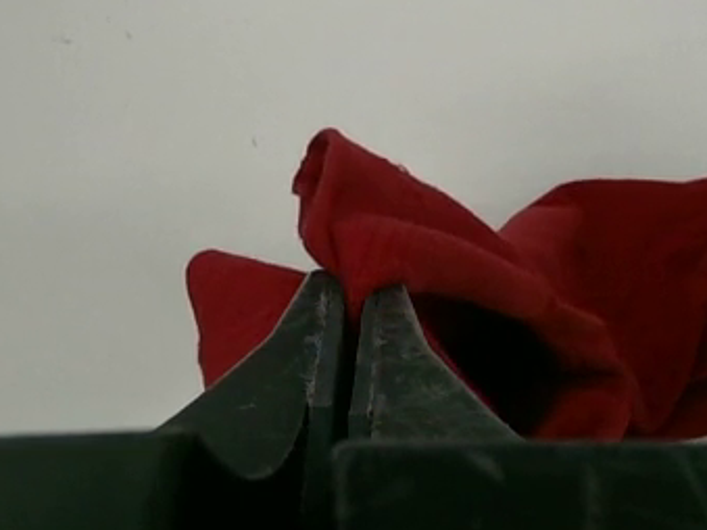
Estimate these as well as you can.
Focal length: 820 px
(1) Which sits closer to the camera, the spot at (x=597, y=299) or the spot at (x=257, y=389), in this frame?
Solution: Pretty sure it's the spot at (x=257, y=389).
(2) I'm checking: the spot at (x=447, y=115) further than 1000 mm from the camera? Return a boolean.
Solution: False
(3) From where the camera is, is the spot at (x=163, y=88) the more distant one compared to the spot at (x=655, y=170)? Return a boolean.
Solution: True
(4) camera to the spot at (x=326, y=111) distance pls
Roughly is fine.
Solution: Close to 573 mm.
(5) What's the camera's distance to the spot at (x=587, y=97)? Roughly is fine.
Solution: About 541 mm from the camera.
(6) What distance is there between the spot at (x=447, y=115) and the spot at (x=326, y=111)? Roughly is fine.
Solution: My estimate is 86 mm.
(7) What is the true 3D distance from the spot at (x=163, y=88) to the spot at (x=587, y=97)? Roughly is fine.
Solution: Straight line: 306 mm.
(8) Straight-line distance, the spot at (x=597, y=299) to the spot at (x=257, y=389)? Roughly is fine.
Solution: It's about 396 mm.
